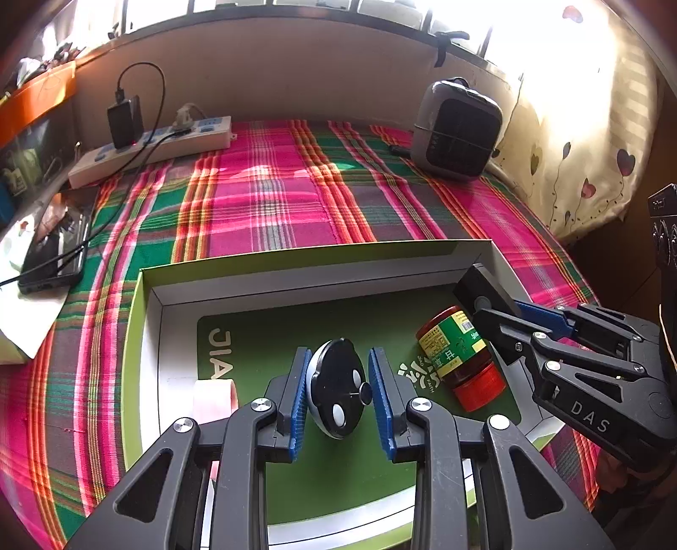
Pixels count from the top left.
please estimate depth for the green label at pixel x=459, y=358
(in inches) 4.8 inches
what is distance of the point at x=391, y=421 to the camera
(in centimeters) 7.1 centimeters
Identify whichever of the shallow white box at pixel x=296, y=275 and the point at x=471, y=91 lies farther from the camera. the point at x=471, y=91
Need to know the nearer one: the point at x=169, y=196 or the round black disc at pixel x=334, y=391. the round black disc at pixel x=334, y=391
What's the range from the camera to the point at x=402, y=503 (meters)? 0.094 meters
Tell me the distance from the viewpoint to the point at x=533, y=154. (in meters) 0.399 meters
